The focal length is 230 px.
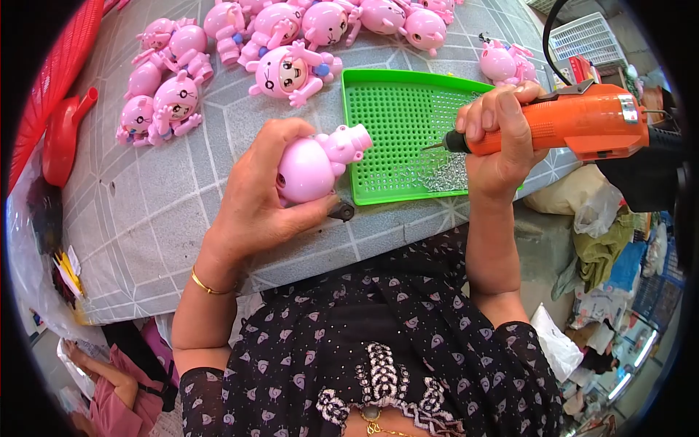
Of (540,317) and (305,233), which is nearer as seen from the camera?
(305,233)

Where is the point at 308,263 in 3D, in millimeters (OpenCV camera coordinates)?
(-50, 52, 258)

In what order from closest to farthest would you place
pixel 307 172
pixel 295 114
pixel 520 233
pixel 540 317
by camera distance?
1. pixel 307 172
2. pixel 295 114
3. pixel 520 233
4. pixel 540 317

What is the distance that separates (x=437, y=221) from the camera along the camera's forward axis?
0.27 meters

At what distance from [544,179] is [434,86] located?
269 mm

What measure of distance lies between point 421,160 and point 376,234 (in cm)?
10.3

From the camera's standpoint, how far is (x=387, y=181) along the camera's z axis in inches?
9.74

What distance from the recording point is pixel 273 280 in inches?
10.08

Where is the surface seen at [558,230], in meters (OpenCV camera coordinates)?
(0.478, 0.026, 0.347)

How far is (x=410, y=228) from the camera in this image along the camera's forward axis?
0.880 ft

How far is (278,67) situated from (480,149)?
19.7cm

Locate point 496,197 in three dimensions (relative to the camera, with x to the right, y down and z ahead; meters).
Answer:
(0.128, -0.020, 0.167)

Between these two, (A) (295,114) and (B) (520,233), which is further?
(B) (520,233)

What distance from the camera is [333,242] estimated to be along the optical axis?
0.846ft

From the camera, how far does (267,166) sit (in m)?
0.15

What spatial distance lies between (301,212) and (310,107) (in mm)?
130

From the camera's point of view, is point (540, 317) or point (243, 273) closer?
point (243, 273)

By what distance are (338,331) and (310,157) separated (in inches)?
6.07

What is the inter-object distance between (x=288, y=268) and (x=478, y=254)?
0.781ft

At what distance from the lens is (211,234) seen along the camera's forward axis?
17.7cm

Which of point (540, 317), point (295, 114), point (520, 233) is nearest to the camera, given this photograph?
point (295, 114)

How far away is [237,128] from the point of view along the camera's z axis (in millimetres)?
221

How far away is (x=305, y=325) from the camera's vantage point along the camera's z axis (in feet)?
0.61
